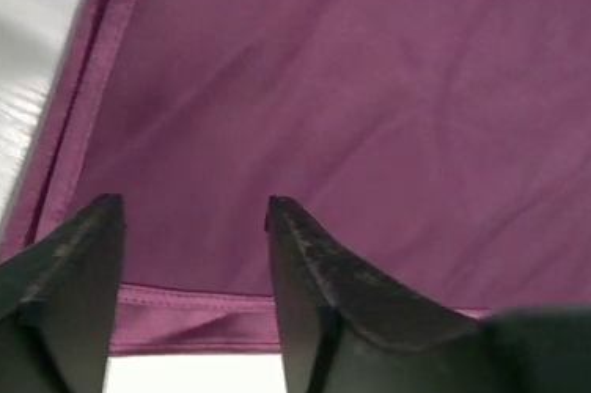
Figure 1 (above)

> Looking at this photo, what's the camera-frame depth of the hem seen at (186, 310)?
0.242 meters
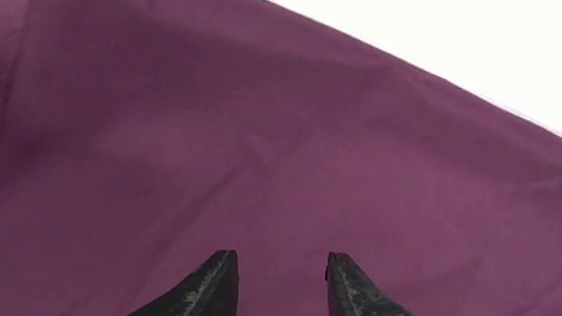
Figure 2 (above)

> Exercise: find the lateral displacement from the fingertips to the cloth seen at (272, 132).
left: 0.006 meters
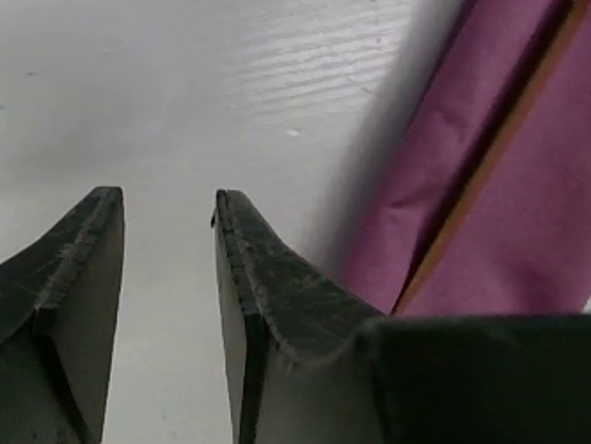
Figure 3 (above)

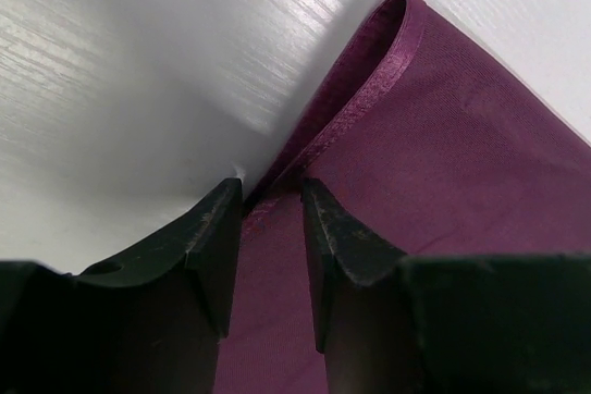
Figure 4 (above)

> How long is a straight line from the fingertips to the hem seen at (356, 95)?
0.043 meters
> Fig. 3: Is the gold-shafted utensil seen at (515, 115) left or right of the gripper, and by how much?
right: 0.094 meters
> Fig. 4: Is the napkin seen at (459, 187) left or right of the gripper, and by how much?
right: 0.080 meters
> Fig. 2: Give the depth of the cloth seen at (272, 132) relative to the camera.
0.209 meters
